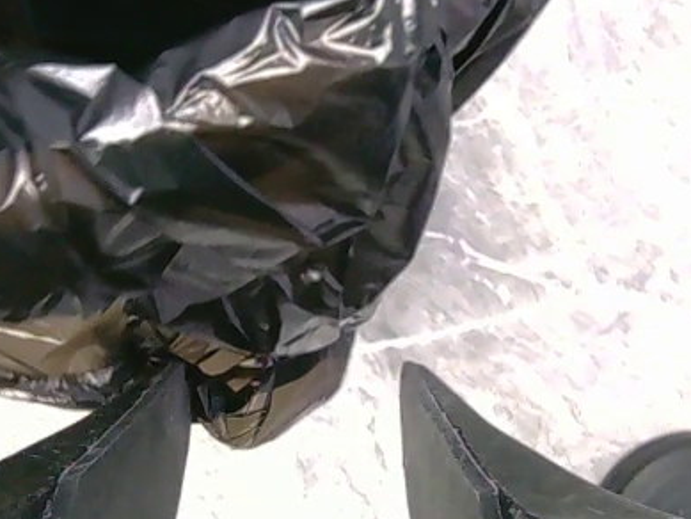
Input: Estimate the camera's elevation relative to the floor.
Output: 33.5 centimeters
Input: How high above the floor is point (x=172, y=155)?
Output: 24.5 centimeters
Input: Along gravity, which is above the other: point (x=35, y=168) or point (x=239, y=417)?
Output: Point (x=35, y=168)
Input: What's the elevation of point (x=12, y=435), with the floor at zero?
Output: 0.0 centimeters
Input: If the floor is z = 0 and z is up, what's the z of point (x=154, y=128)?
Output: 24.5 centimeters
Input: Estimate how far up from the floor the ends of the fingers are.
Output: 18.7 centimeters
